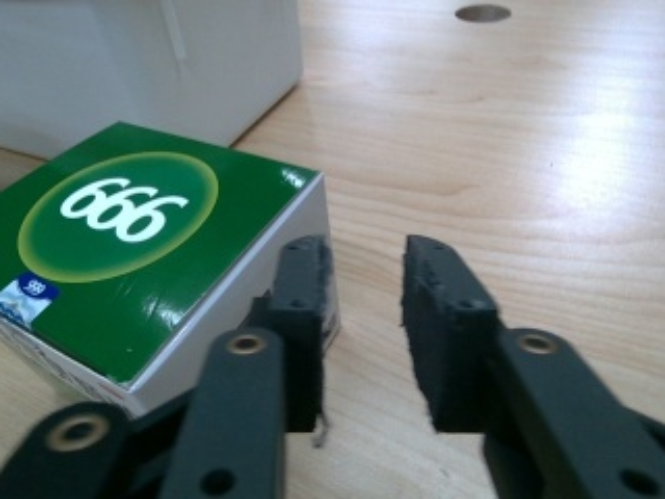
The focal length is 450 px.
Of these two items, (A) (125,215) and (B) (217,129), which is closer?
(A) (125,215)

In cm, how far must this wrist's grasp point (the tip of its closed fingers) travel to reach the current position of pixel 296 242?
1.9

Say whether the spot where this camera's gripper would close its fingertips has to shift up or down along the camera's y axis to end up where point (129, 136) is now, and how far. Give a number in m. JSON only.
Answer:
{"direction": "up", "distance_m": 0.045}

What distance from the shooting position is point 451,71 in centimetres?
33.2

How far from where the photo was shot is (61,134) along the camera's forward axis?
0.830ft

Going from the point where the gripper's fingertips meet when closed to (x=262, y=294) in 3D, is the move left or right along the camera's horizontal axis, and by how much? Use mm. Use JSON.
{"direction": "left", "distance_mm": 23}

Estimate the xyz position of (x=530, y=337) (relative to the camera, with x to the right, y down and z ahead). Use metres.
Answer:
(0.032, 0.014, 0.072)

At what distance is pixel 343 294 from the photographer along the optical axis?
191 millimetres

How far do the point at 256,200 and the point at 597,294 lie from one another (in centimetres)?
14.3

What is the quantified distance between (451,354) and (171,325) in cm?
5.6

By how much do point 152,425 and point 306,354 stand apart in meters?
0.03

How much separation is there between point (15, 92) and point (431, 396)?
0.28 meters

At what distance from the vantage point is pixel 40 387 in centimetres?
17.1

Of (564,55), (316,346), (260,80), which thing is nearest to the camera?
(316,346)

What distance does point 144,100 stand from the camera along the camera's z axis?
209mm

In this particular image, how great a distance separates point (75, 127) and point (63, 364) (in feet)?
0.61

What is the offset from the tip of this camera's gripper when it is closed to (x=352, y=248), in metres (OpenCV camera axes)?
(0.002, -0.007, 0.098)

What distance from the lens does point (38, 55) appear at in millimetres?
213

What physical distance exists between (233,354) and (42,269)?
0.07m

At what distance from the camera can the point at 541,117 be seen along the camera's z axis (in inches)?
10.90

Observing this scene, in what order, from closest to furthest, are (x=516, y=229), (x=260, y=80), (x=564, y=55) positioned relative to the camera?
(x=516, y=229) < (x=260, y=80) < (x=564, y=55)

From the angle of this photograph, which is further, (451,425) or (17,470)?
(451,425)

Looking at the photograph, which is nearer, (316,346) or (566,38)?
(316,346)

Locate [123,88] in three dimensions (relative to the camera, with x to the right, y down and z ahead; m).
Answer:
(-0.095, -0.073, 0.204)

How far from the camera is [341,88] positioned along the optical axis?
32.7cm

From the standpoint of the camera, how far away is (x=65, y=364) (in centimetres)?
9.9

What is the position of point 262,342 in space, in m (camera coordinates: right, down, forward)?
(-0.011, 0.014, 0.070)
